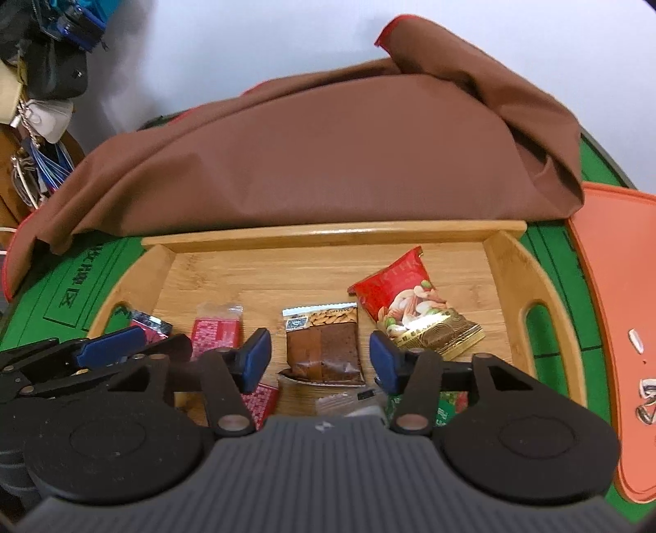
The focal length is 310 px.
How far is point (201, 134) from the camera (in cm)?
29.5
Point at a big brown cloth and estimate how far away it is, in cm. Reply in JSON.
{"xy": [431, 132], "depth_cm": 28.9}
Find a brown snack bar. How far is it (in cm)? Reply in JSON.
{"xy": [322, 333], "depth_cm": 19.7}
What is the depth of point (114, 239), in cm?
34.8
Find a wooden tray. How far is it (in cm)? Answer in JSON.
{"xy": [477, 263], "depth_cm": 23.0}
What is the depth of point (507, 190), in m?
0.25
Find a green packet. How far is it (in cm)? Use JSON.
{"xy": [447, 408], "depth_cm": 13.2}
